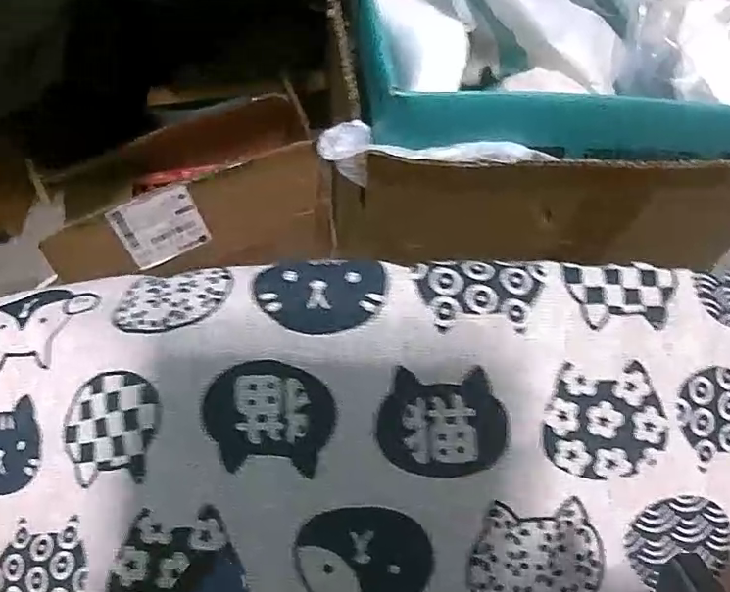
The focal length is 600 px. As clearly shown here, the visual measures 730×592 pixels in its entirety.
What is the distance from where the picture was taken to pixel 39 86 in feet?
1.164

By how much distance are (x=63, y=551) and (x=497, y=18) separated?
1.141ft

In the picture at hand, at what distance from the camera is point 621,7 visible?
32.0 centimetres

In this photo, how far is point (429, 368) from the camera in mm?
175

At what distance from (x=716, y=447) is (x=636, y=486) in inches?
1.32

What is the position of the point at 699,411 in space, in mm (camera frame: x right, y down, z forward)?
(107, 35, 170)

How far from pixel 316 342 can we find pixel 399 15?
0.912ft

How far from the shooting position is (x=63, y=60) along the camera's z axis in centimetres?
36.3

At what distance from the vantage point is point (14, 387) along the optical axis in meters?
0.180

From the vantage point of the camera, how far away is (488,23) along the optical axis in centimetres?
34.4

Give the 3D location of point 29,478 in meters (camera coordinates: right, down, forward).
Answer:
(-0.110, 0.053, 0.166)

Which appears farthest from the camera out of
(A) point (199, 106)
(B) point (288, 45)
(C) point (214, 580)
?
(A) point (199, 106)

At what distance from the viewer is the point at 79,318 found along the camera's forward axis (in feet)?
0.611

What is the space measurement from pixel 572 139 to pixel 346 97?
0.136 metres

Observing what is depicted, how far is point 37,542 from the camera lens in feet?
0.507

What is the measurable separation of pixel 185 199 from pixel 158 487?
39.8 centimetres

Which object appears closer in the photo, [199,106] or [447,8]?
[447,8]

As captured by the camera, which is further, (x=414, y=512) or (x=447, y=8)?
(x=447, y=8)

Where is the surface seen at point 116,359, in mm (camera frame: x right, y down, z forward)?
(-77, 17, 173)

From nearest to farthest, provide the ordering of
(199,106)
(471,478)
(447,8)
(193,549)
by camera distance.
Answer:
(193,549), (471,478), (447,8), (199,106)

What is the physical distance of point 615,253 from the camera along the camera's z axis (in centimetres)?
40.7

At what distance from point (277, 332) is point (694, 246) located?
14.40 inches

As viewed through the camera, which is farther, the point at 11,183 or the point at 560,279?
the point at 11,183
